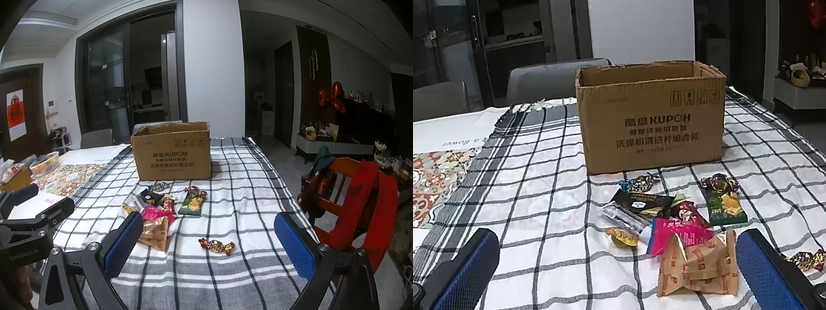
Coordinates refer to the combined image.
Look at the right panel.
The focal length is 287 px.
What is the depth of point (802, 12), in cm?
205.6
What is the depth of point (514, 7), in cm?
331.1
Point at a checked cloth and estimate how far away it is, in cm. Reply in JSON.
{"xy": [537, 158], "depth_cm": 54.6}
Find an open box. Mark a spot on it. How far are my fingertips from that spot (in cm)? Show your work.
Where the fingertips would meet: pixel (617, 223), depth ≈ 13.1 cm
Open box: pixel (651, 117), depth ≈ 43.1 cm
Ahead = object depth - fingertip depth = 43.1 - 13.1 = 30.0 cm
Right of the fingertips ≈ 5.1 cm
Down from the fingertips ≈ -8.3 cm
Total distance = sqrt(ahead^2 + right^2 + down^2) = sqrt(30.0^2 + 5.1^2 + (-8.3)^2) = 31.5 cm
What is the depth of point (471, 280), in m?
0.079
